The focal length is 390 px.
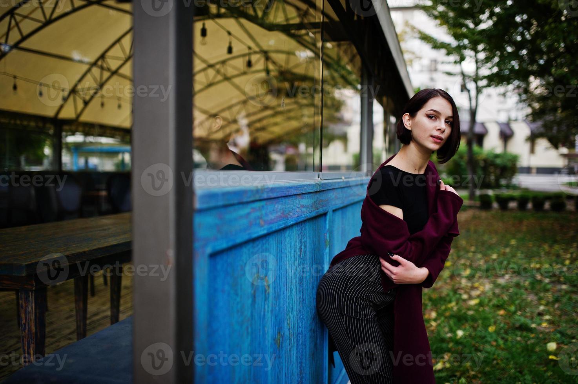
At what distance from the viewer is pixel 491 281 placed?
5.61 metres

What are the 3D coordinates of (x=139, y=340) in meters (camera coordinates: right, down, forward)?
(-0.35, 0.35, 0.91)

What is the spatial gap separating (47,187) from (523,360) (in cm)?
551

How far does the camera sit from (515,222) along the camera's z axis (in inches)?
416

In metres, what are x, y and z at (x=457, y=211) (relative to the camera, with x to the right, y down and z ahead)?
(0.79, 0.09, 1.82)

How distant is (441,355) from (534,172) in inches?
1417

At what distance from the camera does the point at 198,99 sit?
14.5 metres

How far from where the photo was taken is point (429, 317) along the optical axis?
432 centimetres

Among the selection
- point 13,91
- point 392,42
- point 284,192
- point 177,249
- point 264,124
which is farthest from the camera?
point 264,124

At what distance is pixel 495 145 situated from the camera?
96.0 feet

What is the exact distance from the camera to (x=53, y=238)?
283 centimetres

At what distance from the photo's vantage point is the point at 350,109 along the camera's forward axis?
15961mm

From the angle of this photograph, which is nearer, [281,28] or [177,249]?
[177,249]

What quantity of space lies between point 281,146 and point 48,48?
1644cm

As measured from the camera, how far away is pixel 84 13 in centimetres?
771

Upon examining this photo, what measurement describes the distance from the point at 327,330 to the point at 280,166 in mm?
18846

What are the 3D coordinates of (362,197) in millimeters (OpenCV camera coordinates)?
(648, 47, 3408)

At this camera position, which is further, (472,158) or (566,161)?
(566,161)

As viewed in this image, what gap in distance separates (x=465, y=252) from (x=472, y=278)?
1745mm

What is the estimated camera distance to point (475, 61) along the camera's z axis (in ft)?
34.3

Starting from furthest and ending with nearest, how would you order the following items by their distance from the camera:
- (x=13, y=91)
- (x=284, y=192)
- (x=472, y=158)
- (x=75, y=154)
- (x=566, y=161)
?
(x=566, y=161), (x=472, y=158), (x=75, y=154), (x=13, y=91), (x=284, y=192)

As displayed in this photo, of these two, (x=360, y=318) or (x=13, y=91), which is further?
(x=13, y=91)

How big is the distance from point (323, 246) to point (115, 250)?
4.76 ft
